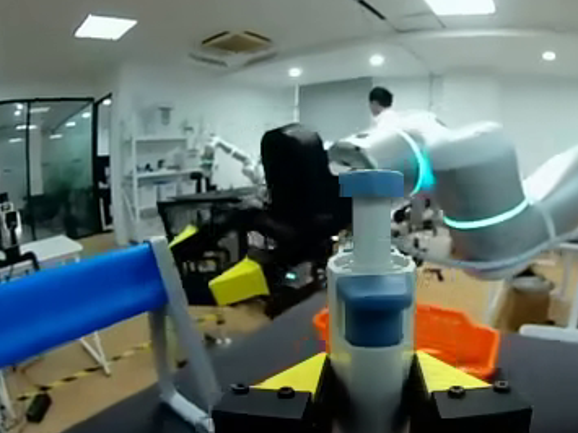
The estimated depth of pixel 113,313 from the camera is 0.31 m.
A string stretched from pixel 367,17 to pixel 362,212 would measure 3.78 m.
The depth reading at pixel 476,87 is 4.34 m.
